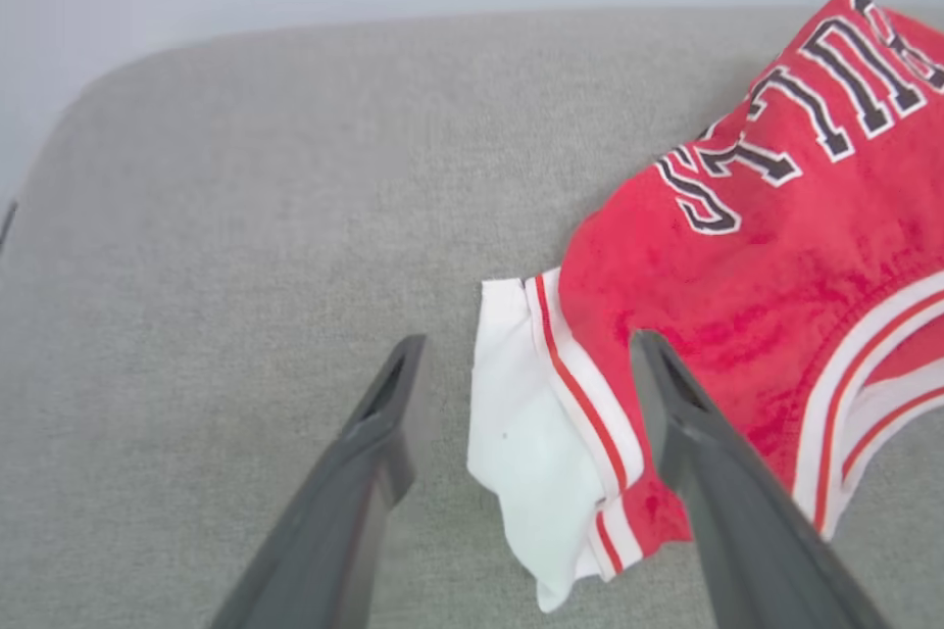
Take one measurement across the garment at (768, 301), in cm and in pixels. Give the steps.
Actual size ≈ 16.3 cm
Edge pixels: (674, 149), (868, 460)
Size in pixels = √((868 − 674)² + (460 − 149)²) = 367 px
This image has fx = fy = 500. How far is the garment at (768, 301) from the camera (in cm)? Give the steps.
Depth = focal length × actual size ÷ size in pixels = 500 × 16.3 ÷ 367 = 22.2 cm
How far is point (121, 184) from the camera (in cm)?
27.4
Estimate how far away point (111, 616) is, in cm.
18.3
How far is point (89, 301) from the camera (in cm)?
24.1
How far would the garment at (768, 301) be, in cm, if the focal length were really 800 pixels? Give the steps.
Depth = focal length × actual size ÷ size in pixels = 800 × 16.3 ÷ 367 = 35.5 cm
